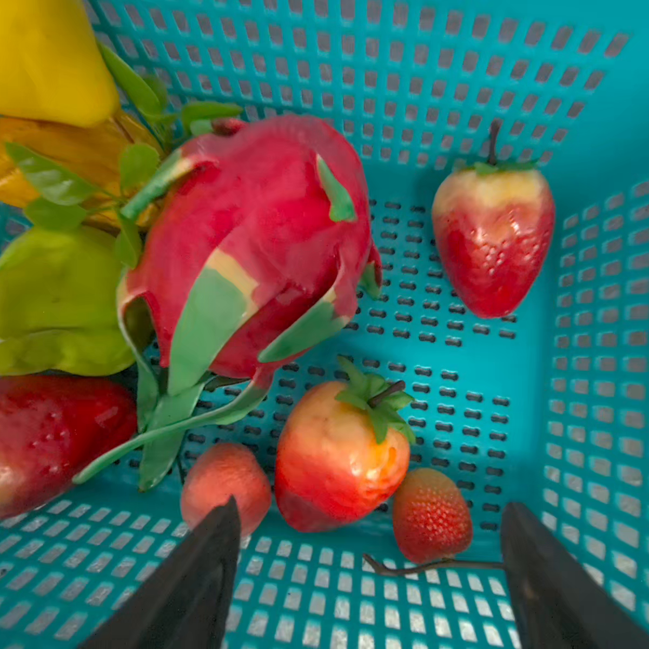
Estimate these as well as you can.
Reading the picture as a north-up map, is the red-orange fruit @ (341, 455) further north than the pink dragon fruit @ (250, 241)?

No.

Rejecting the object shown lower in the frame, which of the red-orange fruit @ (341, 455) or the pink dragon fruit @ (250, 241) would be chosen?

The pink dragon fruit.

